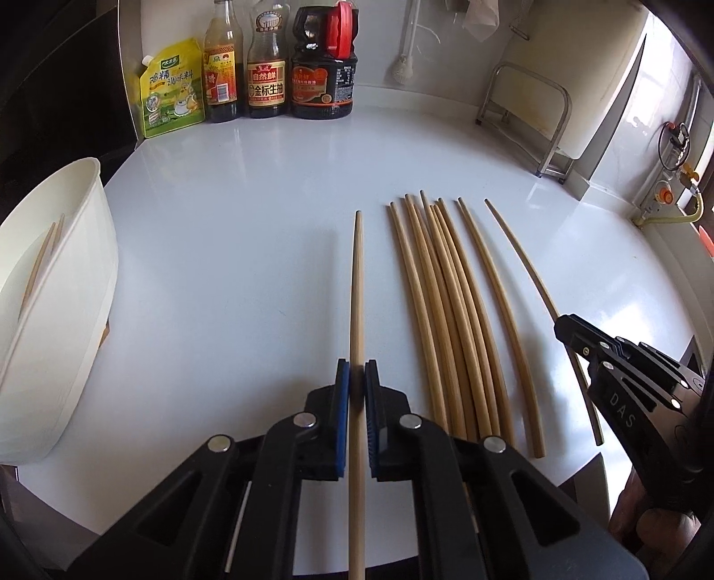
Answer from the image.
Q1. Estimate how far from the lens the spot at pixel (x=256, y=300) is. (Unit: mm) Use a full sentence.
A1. From the lens, the spot at pixel (x=256, y=300) is about 165 millimeters away.

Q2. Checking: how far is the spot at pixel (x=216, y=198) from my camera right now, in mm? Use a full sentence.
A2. The distance from the camera to the spot at pixel (x=216, y=198) is 220 millimeters.

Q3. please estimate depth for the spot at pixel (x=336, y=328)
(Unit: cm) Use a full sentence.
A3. Looking through the camera, the spot at pixel (x=336, y=328) is about 16.0 centimeters away.

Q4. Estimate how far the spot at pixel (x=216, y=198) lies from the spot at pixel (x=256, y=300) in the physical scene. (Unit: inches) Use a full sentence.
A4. The real-world distance between the spot at pixel (x=256, y=300) and the spot at pixel (x=216, y=198) is approximately 5.1 inches.

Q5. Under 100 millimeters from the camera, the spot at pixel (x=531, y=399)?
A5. No.

